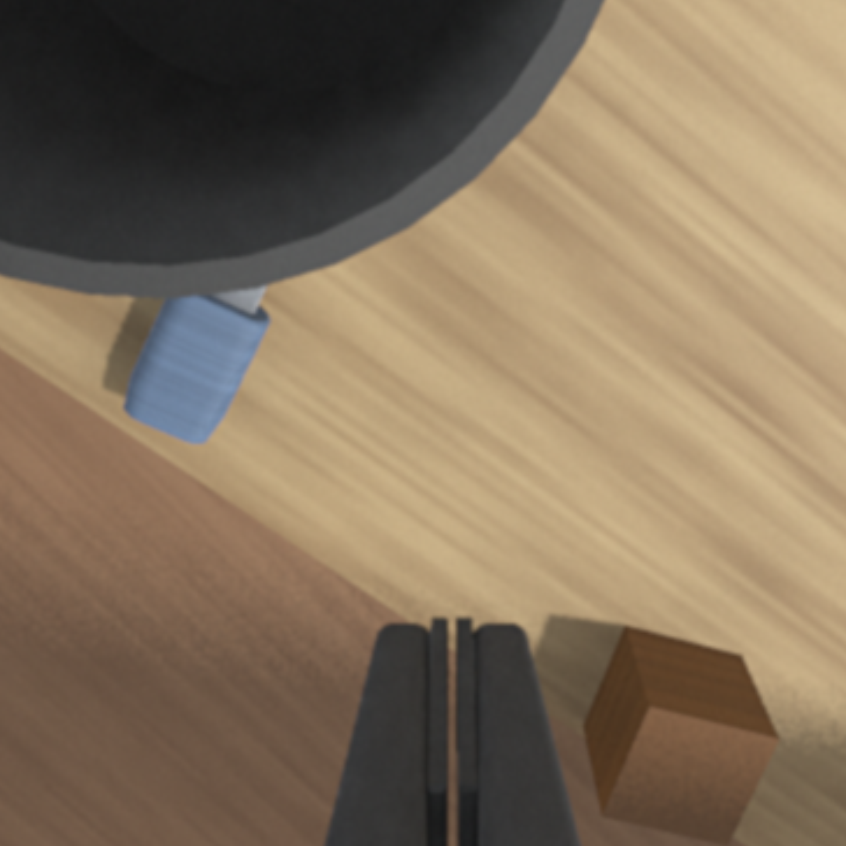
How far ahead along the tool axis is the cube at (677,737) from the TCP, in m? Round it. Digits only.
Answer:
0.07
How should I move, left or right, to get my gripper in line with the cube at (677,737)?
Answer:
right
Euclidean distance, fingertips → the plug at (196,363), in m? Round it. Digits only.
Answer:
0.09
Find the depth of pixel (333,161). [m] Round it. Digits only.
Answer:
0.13
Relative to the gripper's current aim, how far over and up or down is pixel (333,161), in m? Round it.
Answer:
left: 0.01, then up: 0.05
